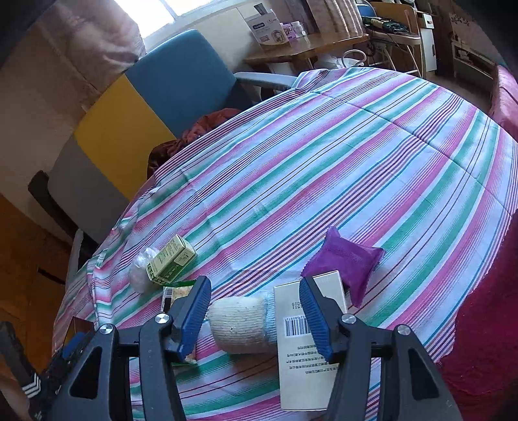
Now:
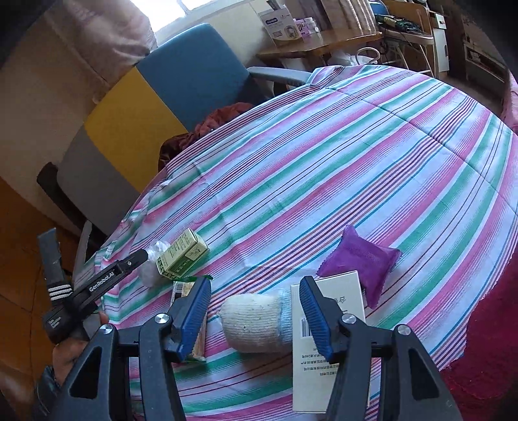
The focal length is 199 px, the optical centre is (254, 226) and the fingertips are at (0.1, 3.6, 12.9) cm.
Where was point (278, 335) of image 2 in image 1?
[264, 335]
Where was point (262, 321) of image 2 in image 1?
[248, 322]
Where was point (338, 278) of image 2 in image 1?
[320, 278]
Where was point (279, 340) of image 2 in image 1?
[265, 341]
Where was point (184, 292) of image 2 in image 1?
[173, 296]
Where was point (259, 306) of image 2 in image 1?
[244, 308]
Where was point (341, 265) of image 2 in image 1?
[323, 266]
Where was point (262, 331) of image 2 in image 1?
[249, 332]
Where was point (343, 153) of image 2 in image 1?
[326, 156]
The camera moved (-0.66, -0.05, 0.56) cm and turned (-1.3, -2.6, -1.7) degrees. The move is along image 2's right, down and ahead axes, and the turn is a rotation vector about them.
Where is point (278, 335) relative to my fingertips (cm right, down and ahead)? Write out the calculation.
Same point in image 1: (264, 335)
Lens distortion: too large to triangulate
Depth by eye ~ 13.2 cm
Right of the camera ~ 1.8 cm
Down from the camera ~ 8.1 cm
Offset = (right, down, depth) - fingertips = (1.8, 8.1, 13.2) - (0.1, 3.6, 12.9) = (1.7, 4.5, 0.3) cm
Between the fingers? no
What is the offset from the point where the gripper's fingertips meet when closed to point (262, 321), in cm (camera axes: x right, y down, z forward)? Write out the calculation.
Same point in image 1: (248, 322)
Lens distortion: small
Without the rotation = (248, 322) rotated by (1.3, 2.6, 1.7) degrees = (254, 316)
Parallax in x = 254 - 262 = -8 px, too small to triangulate
Depth by eye ~ 14.2 cm
Right of the camera ~ 0.6 cm
Down from the camera ~ 7.4 cm
Offset = (right, down, depth) - fingertips = (0.6, 7.4, 14.2) - (0.1, 3.6, 12.9) = (0.5, 3.8, 1.3) cm
Between the fingers? no
